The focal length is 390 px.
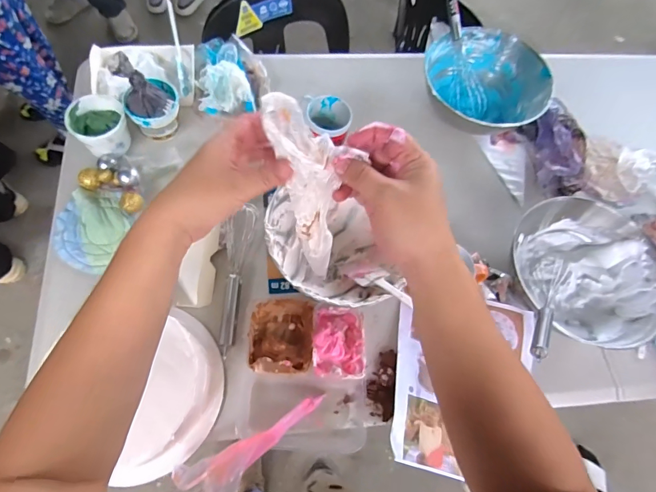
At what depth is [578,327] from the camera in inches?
25.90

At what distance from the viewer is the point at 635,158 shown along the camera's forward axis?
843mm

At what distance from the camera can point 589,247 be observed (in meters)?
0.70

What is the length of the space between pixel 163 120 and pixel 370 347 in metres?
0.52

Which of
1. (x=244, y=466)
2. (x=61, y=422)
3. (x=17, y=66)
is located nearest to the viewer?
(x=61, y=422)

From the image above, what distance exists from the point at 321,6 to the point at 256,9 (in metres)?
0.16

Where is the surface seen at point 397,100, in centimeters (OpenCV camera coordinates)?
(13.1, -28.3, 77.7)

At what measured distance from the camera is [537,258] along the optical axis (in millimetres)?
705

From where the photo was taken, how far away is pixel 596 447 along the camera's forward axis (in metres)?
1.30

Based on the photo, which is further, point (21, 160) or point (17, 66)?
point (21, 160)

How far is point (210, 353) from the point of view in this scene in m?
0.57

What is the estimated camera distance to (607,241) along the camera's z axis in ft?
2.27

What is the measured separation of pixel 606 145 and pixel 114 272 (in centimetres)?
95.7

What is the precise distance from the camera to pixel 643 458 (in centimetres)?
129.9

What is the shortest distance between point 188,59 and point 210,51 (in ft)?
0.16

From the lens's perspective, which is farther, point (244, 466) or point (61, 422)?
point (244, 466)

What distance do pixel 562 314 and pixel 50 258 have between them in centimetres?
84.1

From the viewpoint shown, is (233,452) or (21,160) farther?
(21,160)

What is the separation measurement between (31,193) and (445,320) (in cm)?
159.6

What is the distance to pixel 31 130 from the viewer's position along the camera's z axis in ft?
4.80

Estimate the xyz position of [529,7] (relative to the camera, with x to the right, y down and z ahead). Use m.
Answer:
(1.095, -1.308, 2.257)

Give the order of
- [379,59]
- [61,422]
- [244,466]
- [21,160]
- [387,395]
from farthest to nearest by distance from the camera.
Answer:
[21,160] > [379,59] > [387,395] > [244,466] > [61,422]

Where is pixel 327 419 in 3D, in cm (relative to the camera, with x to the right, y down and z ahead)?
(-0.3, 25.8, 56.8)
